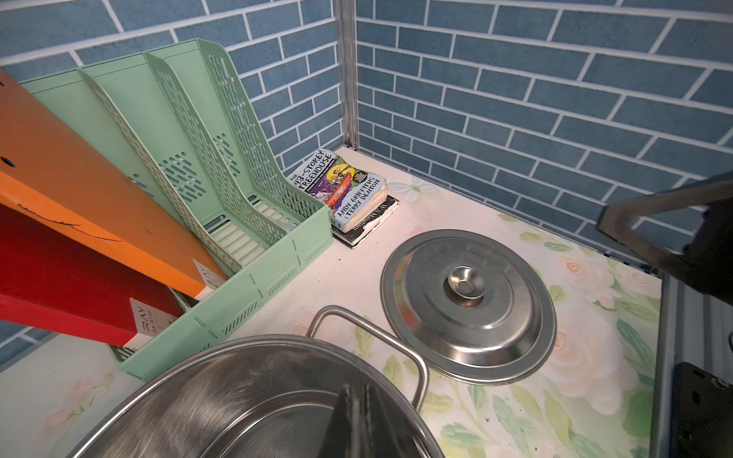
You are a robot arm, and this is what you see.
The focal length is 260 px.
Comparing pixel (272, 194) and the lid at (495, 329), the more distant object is pixel (272, 194).
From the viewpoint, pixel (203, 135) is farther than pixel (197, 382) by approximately 7 in.
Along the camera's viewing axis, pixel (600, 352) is 14 in out.
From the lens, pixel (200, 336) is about 13 in away.
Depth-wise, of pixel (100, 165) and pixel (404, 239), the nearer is pixel (100, 165).
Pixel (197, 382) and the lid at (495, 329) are 14 in apart.
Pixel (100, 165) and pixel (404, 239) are 18 in apart.
